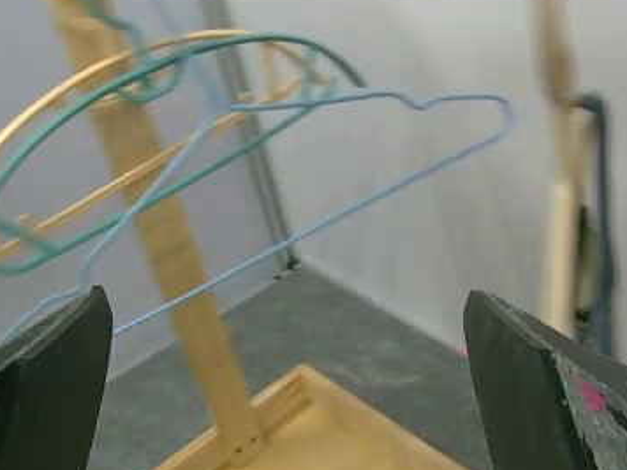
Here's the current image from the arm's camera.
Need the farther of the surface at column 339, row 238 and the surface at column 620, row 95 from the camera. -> surface at column 339, row 238
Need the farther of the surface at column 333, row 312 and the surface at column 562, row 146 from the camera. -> surface at column 333, row 312
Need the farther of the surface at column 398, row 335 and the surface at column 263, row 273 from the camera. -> surface at column 263, row 273
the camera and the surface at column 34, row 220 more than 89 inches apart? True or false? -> False.
